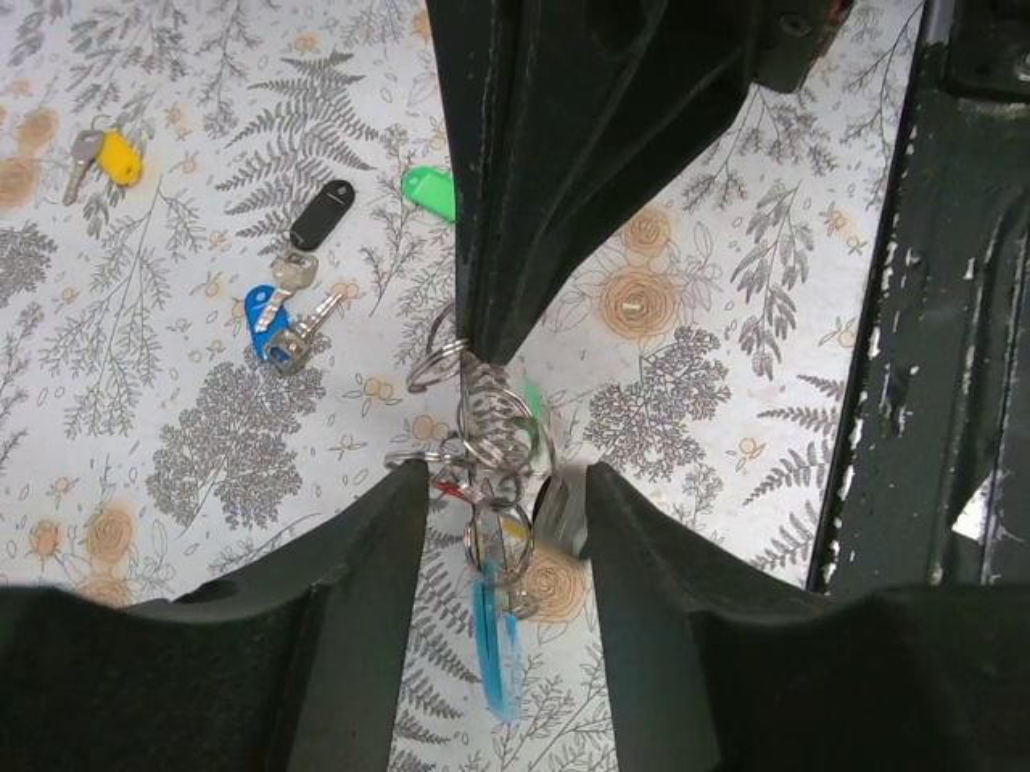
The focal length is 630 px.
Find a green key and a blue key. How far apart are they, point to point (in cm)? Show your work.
Green key: at (427, 185), depth ≈ 35.4 cm
Blue key: at (259, 296), depth ≈ 35.4 cm
Gap in the image plane ≈ 11.4 cm
Depth gap = 35.4 − 35.4 = 0.0 cm
Straight-line distance = √(gap in the image plane² + depth gap²) = √(11.4² + 0.0²) = 11.4 cm
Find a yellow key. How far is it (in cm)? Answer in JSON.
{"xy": [119, 161], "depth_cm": 38.7}
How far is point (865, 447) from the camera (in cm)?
29.0
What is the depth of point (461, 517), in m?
0.309
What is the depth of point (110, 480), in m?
0.341
